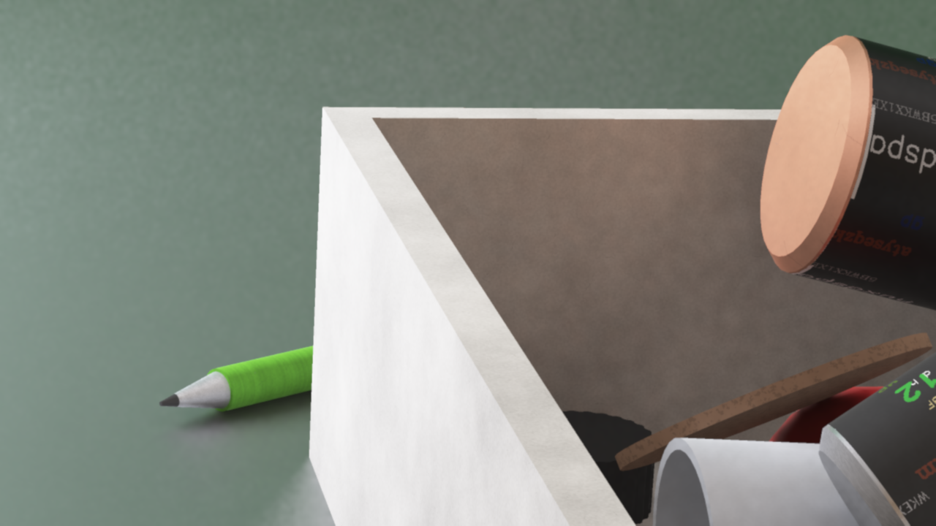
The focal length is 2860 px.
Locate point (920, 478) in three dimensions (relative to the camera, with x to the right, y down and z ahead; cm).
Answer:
(10.3, 4.9, 65.4)

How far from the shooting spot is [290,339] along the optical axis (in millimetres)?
1072

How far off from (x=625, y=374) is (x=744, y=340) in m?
0.04

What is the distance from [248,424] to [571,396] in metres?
0.11

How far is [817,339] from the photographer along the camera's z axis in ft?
3.15

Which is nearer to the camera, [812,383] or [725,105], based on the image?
[812,383]

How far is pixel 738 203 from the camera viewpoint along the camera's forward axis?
37.07 inches

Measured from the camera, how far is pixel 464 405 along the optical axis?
2.270 ft

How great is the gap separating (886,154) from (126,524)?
260 mm

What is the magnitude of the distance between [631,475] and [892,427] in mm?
239

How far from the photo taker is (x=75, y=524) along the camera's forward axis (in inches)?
34.89

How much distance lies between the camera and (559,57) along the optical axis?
156.5cm

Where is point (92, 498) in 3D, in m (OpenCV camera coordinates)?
(-0.119, 0.075, 0.908)

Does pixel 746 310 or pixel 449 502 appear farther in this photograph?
pixel 746 310

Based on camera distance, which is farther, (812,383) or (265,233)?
(265,233)

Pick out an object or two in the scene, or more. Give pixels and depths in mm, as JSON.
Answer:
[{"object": "marker", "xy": [248, 382], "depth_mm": 990}]

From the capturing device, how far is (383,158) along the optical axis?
86.0cm

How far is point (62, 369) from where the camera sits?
102.6 cm
